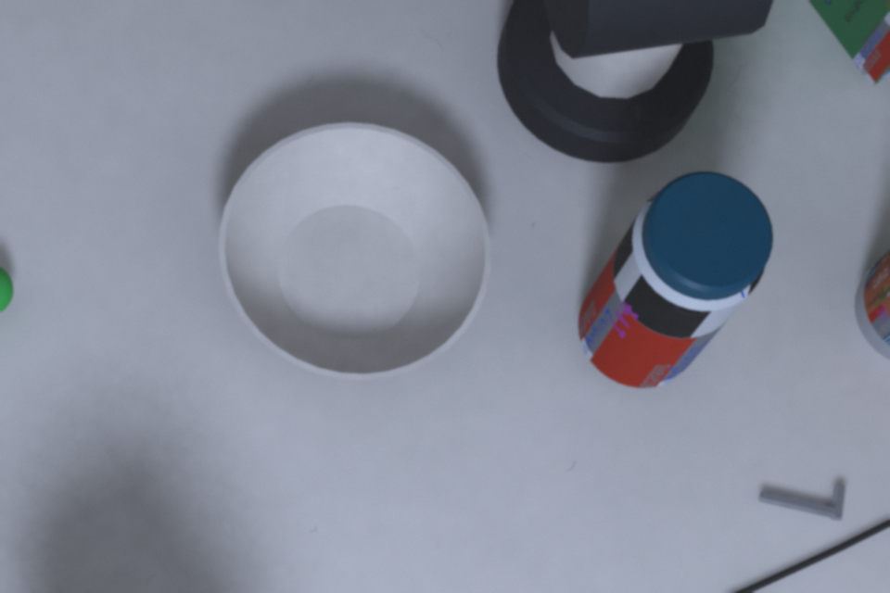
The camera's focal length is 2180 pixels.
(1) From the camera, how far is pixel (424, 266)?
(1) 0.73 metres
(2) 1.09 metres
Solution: (2)
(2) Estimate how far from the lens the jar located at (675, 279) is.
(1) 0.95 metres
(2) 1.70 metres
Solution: (1)
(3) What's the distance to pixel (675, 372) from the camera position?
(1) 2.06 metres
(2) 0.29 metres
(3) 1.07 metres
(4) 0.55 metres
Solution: (3)
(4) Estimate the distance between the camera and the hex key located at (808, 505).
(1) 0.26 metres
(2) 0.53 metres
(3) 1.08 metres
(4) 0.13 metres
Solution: (3)
